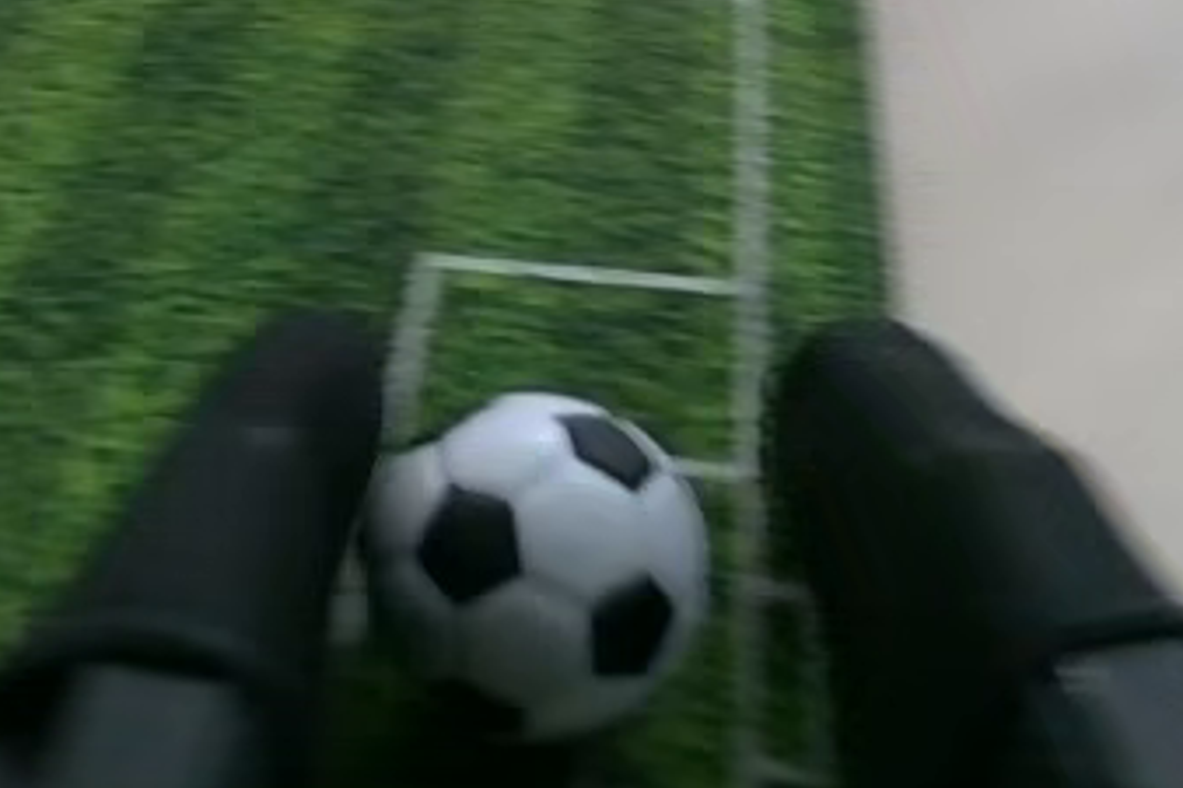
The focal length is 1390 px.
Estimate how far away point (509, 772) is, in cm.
10.0
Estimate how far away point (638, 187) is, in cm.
14.5
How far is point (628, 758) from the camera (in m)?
0.100
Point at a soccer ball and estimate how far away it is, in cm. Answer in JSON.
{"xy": [533, 562], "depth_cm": 10.0}
